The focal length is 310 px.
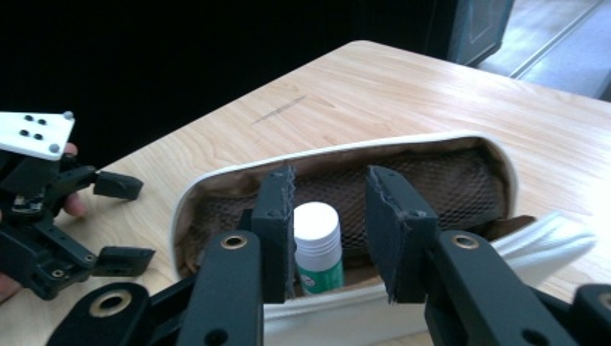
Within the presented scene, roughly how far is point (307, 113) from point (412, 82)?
0.153 meters

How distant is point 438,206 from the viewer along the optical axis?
7.44 inches

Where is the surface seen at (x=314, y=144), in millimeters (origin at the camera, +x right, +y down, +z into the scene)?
(11, -31, 352)

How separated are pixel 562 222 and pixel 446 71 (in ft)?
1.178

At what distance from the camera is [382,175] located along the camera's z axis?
9.9cm

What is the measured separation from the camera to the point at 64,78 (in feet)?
2.472

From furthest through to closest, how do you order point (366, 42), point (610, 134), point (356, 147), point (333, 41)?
point (333, 41) → point (366, 42) → point (610, 134) → point (356, 147)

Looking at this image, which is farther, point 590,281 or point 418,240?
point 590,281

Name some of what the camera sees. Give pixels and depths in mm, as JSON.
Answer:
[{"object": "green label", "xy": [323, 278], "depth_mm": 150}]

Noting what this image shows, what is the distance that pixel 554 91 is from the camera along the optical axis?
0.374m

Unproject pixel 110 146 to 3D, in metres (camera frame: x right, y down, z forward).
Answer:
(-0.558, -0.076, 0.892)

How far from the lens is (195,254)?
187 mm

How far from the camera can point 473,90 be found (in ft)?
1.298

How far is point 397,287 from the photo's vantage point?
0.080 metres

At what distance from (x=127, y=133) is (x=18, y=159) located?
80.1cm

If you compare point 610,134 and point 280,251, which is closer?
point 280,251

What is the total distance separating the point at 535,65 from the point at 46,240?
2.079m

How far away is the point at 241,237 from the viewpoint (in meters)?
0.071
